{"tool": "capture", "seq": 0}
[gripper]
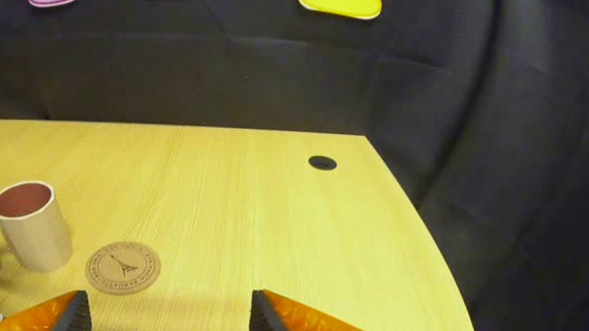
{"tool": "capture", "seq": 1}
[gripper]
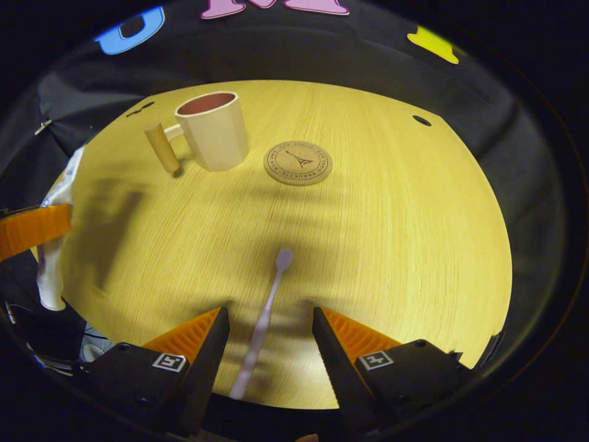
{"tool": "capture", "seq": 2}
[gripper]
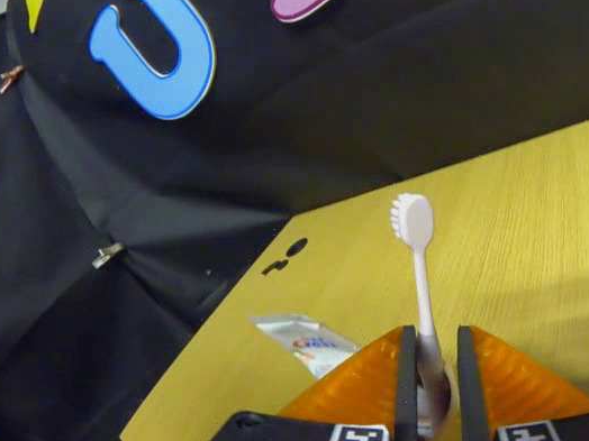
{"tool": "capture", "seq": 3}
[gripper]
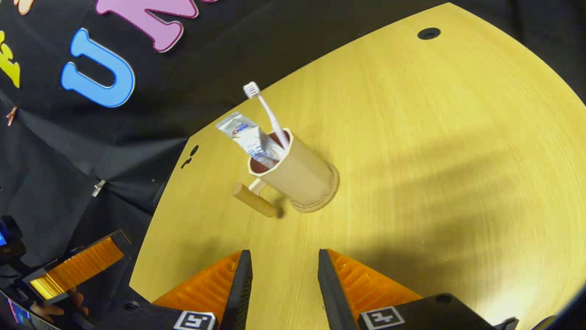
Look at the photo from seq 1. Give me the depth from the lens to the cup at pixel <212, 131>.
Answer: 0.186 meters
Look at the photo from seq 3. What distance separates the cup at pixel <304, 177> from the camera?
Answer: 0.297 meters
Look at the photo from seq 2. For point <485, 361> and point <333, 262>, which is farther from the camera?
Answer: point <333, 262>
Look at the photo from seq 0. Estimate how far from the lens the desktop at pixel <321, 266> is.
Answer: 0.363 meters
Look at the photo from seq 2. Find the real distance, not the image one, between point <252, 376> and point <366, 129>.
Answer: 0.421 meters
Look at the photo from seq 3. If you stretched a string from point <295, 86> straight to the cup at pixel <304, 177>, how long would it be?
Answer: 0.382 meters
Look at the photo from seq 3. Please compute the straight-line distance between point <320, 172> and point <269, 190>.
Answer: 0.135 meters
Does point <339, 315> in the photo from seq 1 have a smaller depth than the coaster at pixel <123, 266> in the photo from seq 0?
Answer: yep
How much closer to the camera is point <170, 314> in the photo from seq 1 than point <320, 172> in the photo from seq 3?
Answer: 0.168 meters
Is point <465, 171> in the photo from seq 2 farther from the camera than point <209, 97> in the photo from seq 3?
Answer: nope
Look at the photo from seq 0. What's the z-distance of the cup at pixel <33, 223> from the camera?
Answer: 0.243 meters
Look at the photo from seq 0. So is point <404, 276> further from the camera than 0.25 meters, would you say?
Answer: yep
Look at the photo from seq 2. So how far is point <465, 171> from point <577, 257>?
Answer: 0.271 meters
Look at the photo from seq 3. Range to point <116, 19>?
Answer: 0.386 meters
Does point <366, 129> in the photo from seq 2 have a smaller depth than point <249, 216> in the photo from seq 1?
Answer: nope
